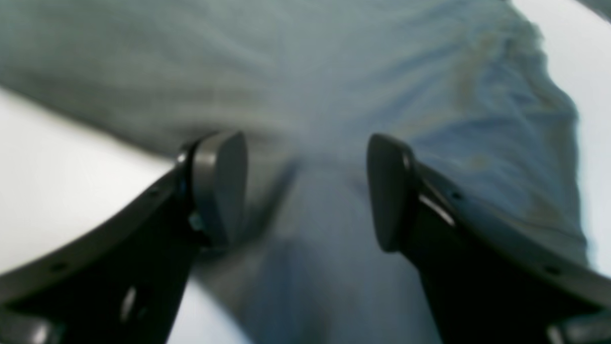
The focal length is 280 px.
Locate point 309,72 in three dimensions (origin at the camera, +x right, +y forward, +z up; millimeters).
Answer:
(3, 229, 82)

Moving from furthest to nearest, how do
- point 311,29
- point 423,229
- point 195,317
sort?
point 311,29, point 195,317, point 423,229

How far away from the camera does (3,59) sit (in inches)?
6.84

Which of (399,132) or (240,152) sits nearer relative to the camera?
(240,152)

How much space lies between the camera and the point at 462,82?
0.254 meters

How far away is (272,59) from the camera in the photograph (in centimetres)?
22.9

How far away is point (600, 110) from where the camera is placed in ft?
0.913

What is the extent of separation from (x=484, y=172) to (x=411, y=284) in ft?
0.344

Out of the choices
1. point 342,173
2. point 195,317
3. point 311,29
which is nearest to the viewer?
point 195,317

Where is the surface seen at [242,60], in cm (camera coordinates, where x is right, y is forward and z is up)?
(-5.1, 22.1, 8.9)

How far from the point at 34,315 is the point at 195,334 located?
0.097m

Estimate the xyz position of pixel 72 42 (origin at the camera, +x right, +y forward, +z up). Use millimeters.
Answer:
(-168, 194, 93)

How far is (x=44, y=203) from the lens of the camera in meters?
0.140

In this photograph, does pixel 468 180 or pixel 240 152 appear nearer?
pixel 240 152

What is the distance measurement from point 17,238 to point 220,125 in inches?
4.62

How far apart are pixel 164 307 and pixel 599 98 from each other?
1.393 ft

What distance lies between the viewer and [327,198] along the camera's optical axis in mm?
168

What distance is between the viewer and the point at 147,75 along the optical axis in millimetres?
193

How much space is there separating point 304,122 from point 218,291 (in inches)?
4.79

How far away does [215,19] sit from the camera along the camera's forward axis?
0.786ft

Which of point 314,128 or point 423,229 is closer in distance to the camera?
point 423,229

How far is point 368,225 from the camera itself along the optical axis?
163 mm

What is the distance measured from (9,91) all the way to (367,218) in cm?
23.4
